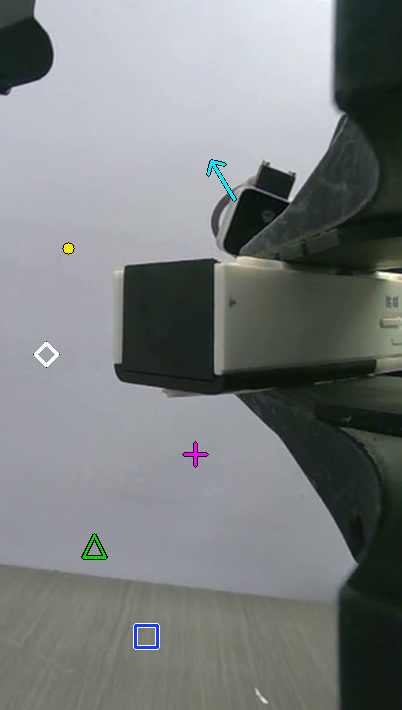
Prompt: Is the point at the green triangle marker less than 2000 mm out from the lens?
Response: yes

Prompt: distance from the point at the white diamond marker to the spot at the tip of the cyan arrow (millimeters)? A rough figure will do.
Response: 392

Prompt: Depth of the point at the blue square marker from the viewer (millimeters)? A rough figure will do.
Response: 630

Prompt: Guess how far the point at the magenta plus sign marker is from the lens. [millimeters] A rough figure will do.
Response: 853

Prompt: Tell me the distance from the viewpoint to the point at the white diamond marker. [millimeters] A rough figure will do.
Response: 869

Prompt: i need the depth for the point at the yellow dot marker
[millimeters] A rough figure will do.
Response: 887

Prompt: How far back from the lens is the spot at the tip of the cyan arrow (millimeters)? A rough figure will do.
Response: 902

